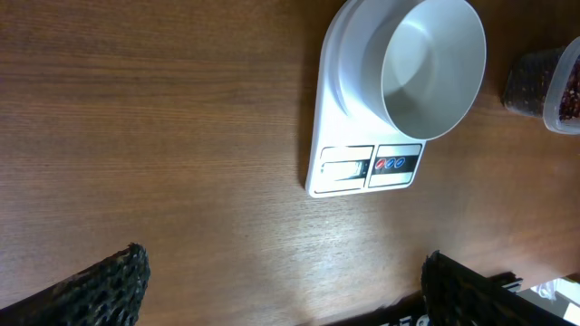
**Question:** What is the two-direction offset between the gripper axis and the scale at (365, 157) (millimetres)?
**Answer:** right 85 mm, then down 67 mm

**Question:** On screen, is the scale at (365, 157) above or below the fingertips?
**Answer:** above

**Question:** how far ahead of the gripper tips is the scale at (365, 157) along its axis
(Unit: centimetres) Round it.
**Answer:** 23 cm

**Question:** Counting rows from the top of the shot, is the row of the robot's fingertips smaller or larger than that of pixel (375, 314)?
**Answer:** smaller

